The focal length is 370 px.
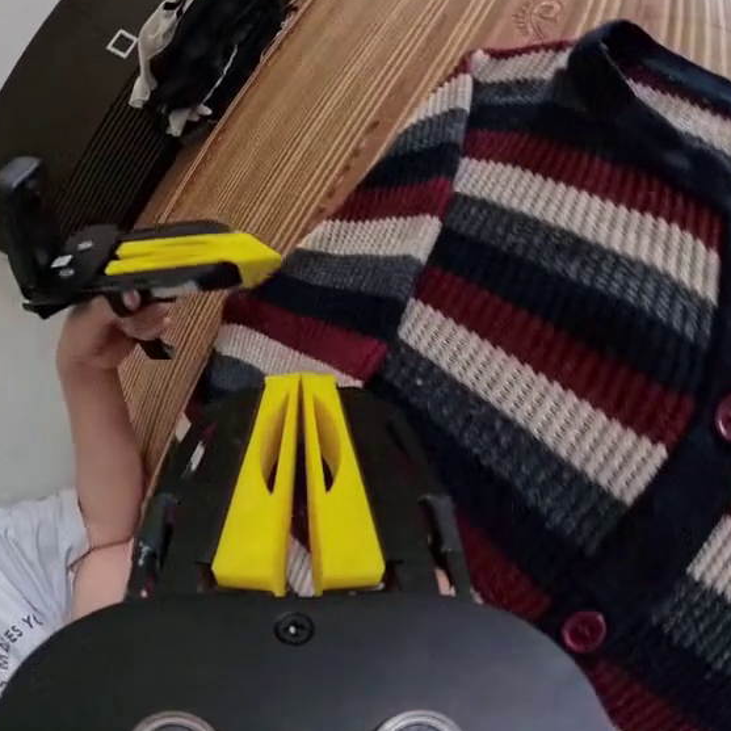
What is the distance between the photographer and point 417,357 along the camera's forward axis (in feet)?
0.575

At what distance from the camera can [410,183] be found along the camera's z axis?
202 mm

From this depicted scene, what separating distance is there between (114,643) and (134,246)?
9.12 inches

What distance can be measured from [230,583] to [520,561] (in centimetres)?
11.2

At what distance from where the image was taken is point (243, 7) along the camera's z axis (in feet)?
1.458

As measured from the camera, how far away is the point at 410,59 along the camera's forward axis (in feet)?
0.836

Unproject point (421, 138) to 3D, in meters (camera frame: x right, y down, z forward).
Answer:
(0.039, -0.137, 0.202)

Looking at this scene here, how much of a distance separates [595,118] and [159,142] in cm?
107.0

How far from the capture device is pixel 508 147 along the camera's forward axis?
169mm

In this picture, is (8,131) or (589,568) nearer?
(589,568)

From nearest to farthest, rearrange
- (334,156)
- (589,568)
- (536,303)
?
(589,568)
(536,303)
(334,156)

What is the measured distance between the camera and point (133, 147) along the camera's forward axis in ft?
2.539

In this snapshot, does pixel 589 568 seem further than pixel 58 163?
No

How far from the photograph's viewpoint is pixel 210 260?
0.191m

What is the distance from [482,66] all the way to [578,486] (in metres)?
0.247

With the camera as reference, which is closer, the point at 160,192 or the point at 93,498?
the point at 93,498

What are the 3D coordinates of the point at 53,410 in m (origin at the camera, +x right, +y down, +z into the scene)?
(-1.162, 0.196, 1.074)

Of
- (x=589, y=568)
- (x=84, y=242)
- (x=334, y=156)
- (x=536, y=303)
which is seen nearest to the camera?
(x=589, y=568)

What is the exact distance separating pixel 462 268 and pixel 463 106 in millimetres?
110

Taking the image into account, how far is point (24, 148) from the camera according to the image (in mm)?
618

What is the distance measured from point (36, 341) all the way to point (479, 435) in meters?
1.414

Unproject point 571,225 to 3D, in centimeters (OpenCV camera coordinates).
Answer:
(9.1, -5.8, 14.3)

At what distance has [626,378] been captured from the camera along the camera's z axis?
11.9 centimetres
